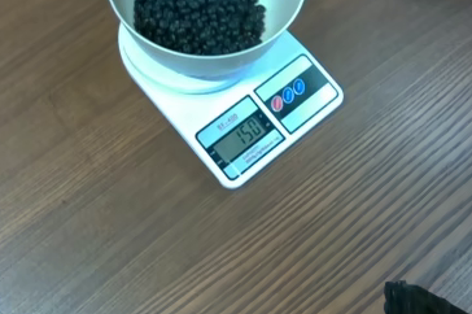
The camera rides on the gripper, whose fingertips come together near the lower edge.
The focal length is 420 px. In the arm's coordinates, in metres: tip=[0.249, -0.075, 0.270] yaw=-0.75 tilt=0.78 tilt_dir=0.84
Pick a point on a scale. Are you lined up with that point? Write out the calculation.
Scale: pixel (243, 117)
Going straight down, the gripper lands at: (203, 297)
Gap right in the picture ≈ 0.036 m
Gap up in the picture ≈ 0.159 m
Picture right, in the arm's axes = (cos(yaw), sin(yaw)) = (cos(-0.75), sin(-0.75)) = (0.732, -0.682)
Picture up, in the arm's axes = (-sin(yaw), cos(yaw)) = (0.682, 0.732)
Move = gap right × picture right + gap up × picture up = 0.036 × (0.732, -0.682) + 0.159 × (0.682, 0.732) = (0.135, 0.092) m
Goal = tip + move = (0.249, -0.075) + (0.135, 0.092) = (0.384, 0.017) m
Distance to move = √(0.135² + 0.092²) = 0.163 m
Lined up (within 0.02 m)? 0.163 ≥ 0.02, so no
